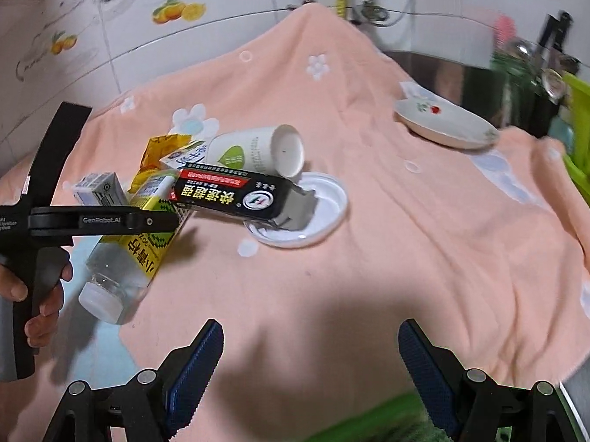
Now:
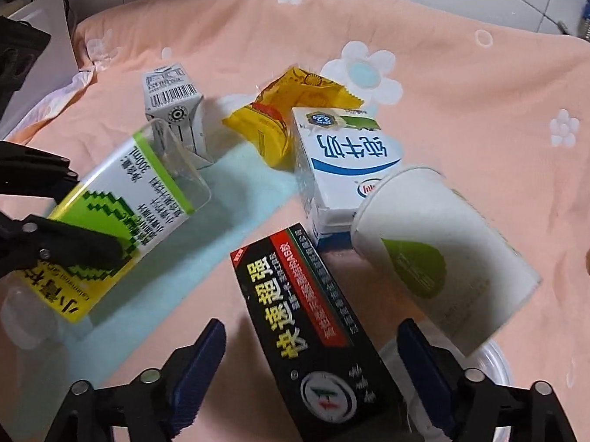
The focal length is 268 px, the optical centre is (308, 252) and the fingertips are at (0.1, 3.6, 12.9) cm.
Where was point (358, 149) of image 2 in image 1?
[196, 154]
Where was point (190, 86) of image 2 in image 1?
[105, 173]
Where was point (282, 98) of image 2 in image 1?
[153, 157]
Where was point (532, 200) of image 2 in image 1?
[322, 115]
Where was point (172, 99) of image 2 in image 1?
[100, 181]
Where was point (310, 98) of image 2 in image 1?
[166, 150]
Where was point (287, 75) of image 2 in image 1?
[149, 144]
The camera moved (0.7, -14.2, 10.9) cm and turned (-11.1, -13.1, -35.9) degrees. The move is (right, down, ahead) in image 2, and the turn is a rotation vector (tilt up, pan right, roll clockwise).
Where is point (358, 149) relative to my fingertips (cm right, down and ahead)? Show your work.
Same point in image 1: (196, 154)
Lens distortion: too large to triangulate
Depth ~ 16.1 cm
Right of the camera ~ 3.2 cm
Down from the camera ~ -6.6 cm
From the fingertips = (right, down, depth) - fingertips = (3.2, -6.6, 16.1) - (0.1, 3.6, 12.9) = (3.1, -10.2, 3.2) cm
Between the fingers? no
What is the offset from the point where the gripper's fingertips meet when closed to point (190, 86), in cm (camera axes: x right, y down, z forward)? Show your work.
Same point in image 1: (105, 173)
Lens distortion: too large to triangulate
Depth ~ 14.7 cm
Right of the camera ~ -8.2 cm
Down from the camera ~ -11.5 cm
From the fingertips = (right, down, depth) - fingertips = (-8.2, -11.5, 14.7) - (0.1, 3.6, 12.9) = (-8.3, -15.1, 1.8) cm
Between the fingers? no
